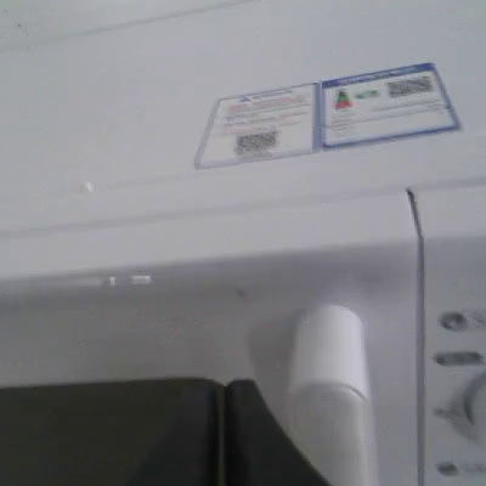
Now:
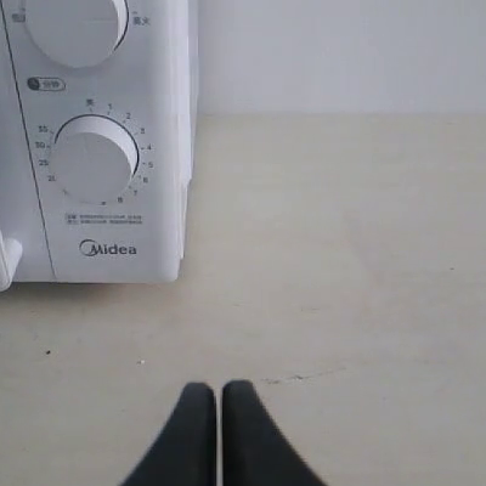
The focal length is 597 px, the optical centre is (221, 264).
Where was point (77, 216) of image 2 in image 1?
out of view
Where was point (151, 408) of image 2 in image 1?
out of view
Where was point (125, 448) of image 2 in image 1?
out of view
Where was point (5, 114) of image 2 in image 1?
out of view
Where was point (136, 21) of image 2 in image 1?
out of view
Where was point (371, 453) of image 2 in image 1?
out of view
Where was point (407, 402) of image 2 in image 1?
out of view
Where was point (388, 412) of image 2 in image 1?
out of view
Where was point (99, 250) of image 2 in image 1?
out of view
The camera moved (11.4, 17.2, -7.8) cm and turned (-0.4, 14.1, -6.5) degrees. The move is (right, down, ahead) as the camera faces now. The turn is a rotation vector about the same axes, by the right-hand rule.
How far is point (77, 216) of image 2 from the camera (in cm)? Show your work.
In image 1: out of view, so can't triangulate
Estimated depth ≈ 35.9 cm
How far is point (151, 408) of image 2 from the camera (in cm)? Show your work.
In image 1: out of view, so can't triangulate
Estimated depth ≈ 33.3 cm
